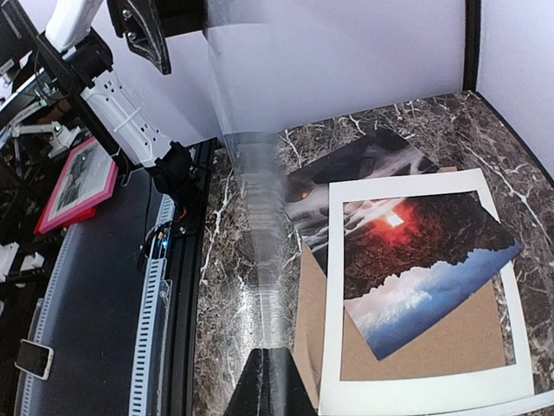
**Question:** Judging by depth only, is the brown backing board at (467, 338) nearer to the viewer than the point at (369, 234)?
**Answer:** yes

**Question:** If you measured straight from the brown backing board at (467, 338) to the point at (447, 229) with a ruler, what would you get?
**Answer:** 18.1 centimetres

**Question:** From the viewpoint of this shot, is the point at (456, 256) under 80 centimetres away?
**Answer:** yes

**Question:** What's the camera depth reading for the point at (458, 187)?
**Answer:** 46.1 centimetres

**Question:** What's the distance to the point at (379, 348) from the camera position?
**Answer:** 35.4 centimetres

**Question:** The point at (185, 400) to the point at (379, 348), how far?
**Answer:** 29.9 centimetres

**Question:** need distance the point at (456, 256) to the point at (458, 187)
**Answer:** 14.0 centimetres

